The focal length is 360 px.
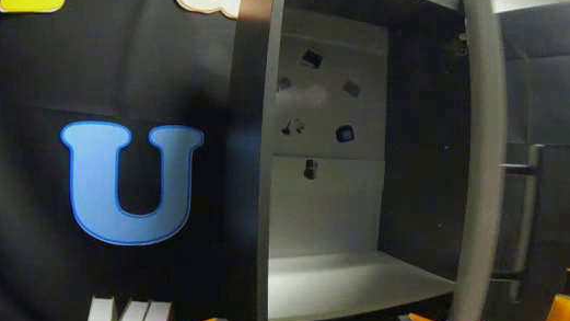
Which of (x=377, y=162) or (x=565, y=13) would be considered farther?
(x=565, y=13)

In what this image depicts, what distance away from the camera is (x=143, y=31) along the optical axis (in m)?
0.75

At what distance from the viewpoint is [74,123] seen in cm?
69.4

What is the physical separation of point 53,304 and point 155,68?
705 millimetres

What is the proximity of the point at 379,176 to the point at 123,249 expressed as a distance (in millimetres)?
643

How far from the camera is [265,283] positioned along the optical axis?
1.365ft

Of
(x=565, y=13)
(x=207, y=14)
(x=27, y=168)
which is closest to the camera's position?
(x=27, y=168)

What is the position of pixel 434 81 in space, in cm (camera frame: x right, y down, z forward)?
(29.8, -18.0, 63.8)

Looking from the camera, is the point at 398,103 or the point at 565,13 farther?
the point at 565,13

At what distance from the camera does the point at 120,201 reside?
2.440 feet

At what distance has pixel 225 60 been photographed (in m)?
0.84

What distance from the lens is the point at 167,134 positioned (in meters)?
0.79

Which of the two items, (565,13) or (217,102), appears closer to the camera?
(217,102)

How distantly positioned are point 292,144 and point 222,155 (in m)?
0.20

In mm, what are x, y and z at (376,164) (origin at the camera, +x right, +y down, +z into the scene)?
(217, 12, 808)

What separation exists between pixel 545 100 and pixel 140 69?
1471mm

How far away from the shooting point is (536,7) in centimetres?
113.9

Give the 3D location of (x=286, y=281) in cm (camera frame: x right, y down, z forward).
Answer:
(-0.1, 24.2, 58.7)

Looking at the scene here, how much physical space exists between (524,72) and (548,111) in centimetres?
22.7

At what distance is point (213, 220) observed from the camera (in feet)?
2.74

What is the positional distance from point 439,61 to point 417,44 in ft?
0.32

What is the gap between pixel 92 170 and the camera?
715 mm

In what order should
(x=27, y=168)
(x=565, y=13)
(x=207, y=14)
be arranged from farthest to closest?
1. (x=565, y=13)
2. (x=207, y=14)
3. (x=27, y=168)
